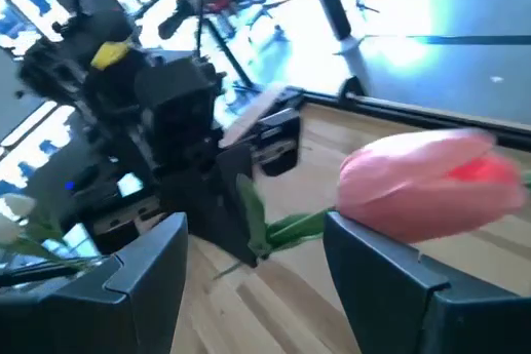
Estimate the sideways and vertical offset of the pink tulip at (x=428, y=185) from the gripper's line of sight. In metres, please. Tell me briefly.
Answer:
Jog 0.044 m to the right and 0.019 m up.
how far ahead of the gripper tips is the green leaf at (x=260, y=246) along its axis
In metres, please. Tell me briefly.
Answer:
About 0.067 m along the axis.
What is the depth value of the pink tulip at (x=428, y=185)? In metres, please. Tell me briefly.
Answer:
0.092 m, roughly.
